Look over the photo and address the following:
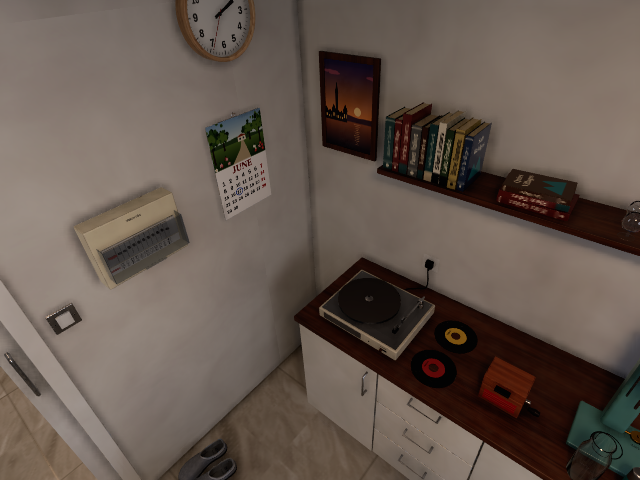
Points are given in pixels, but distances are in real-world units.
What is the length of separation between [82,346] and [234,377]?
96.8 cm

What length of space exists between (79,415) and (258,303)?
93.0 centimetres

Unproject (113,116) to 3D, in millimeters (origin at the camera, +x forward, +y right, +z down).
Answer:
(1230, -645, -386)

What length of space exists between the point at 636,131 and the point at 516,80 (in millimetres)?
359

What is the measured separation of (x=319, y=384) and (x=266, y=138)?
49.18 inches

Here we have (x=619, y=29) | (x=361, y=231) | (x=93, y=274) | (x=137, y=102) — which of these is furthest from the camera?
(x=361, y=231)

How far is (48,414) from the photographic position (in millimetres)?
1471

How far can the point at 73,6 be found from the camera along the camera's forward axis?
105.2 cm

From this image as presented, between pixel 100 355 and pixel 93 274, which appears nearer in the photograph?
pixel 93 274

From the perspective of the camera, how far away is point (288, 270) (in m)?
2.26

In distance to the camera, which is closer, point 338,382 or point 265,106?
point 265,106

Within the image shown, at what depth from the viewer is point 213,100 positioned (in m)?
1.48

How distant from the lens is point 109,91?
1.20m

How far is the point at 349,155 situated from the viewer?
1833 millimetres

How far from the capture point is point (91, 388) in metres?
1.53

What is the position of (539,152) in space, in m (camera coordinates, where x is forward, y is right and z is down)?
(1.291, 0.720, -0.287)

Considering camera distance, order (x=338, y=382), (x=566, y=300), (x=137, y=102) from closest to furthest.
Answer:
(x=137, y=102) → (x=566, y=300) → (x=338, y=382)

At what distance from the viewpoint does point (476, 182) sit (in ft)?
4.55

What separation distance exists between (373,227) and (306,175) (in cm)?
45.2

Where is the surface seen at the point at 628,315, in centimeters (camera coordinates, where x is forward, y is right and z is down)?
(135.8, 106.4, 26.0)

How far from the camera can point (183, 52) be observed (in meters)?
1.33

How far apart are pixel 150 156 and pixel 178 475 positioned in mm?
1628

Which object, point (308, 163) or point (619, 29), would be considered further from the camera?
point (308, 163)
